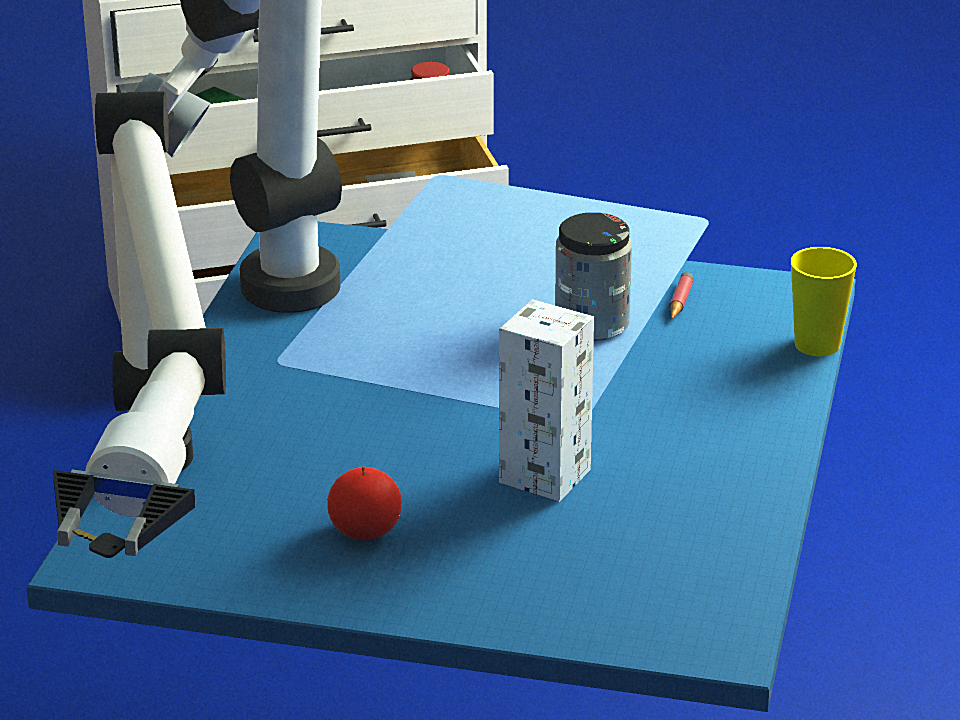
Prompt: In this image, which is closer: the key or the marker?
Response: The key

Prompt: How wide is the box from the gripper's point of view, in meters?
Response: 0.10m

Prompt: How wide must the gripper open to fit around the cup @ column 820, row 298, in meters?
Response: 0.06m

